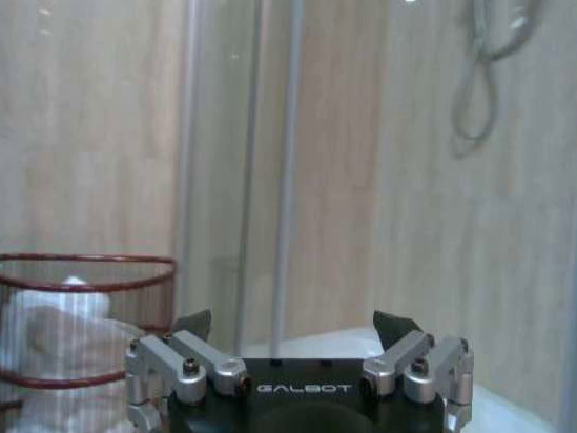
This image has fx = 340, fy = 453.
- How far away does the surface at [91, 172] sit from the point where this was shot in centimeters? No need to be exact. Answer in JSON.
- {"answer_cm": 83}
- Looking at this photo, is the surface at [265, 227] or the surface at [80, 270] farther from where the picture was taken? Answer in JSON.
- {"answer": "surface at [80, 270]"}
- As seen in the photo, which lies farther from the camera: the surface at [450, 127] or the surface at [59, 101]? Answer in JSON.
- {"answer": "surface at [450, 127]"}
- The surface at [73, 66] closer than 100 cm to the lens? Answer in JSON.
- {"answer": true}
- dist the surface at [450, 127] to the surface at [91, 172] in centimeters? No need to be exact. Answer in JSON.
- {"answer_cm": 107}
- Need depth of the surface at [428, 181] from the camera. (in centimeters) No need to be exact. Answer in JSON.
- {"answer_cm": 117}
- Could you work out the distance between the surface at [80, 270] and the surface at [73, 66] in centimeters? No need to be exact. Answer in JSON.
- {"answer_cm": 37}
